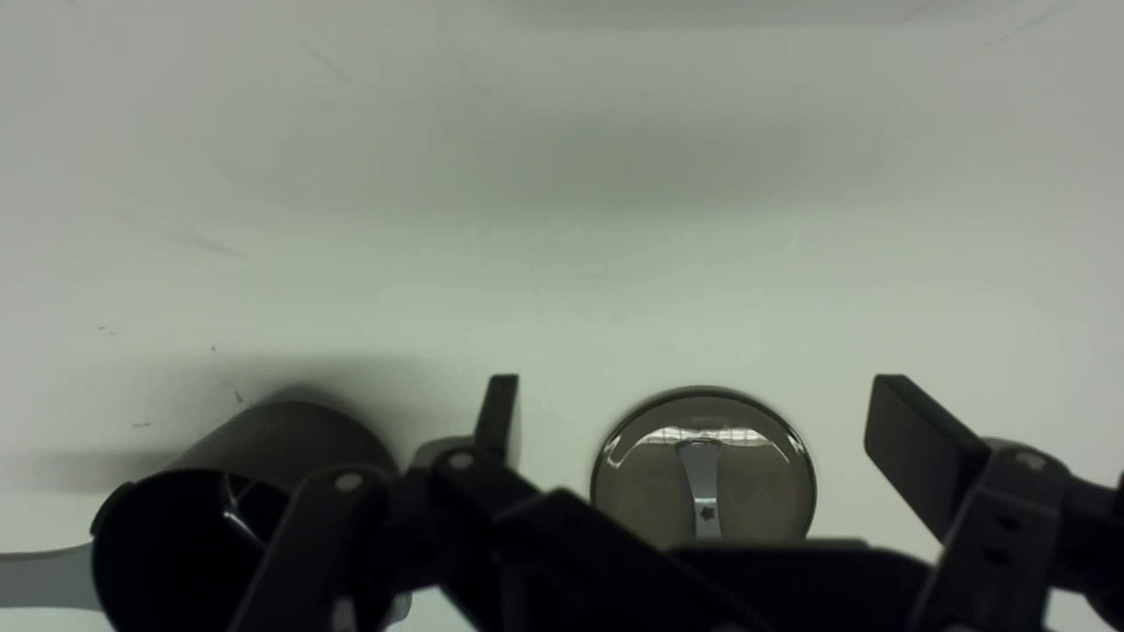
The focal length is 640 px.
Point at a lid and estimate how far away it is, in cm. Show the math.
Location: (651, 488)
Edge pixels: (591, 471), (812, 461)
Size in the image = sqrt((812 - 591)**2 + (471 - 461)**2) = 221 px
Real size ~ 11.1 cm
Distance from the camera = focal length * real size / size in the image = 640 * 11.1 / 221 = 32.1 cm
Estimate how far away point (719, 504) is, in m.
0.330
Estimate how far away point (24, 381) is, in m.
0.344
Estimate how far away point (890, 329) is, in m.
0.309
